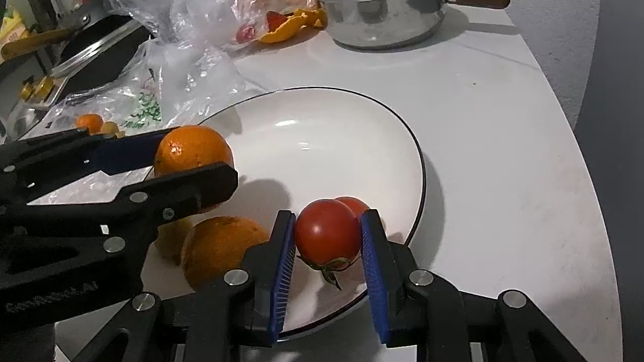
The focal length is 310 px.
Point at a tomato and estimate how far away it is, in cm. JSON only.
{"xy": [327, 226], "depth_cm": 10.8}
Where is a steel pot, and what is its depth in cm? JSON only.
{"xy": [391, 5], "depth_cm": 28.1}
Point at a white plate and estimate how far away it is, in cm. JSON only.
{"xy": [301, 145], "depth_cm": 22.0}
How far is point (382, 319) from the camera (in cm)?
6.9
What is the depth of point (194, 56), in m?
0.258
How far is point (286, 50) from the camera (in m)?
0.387
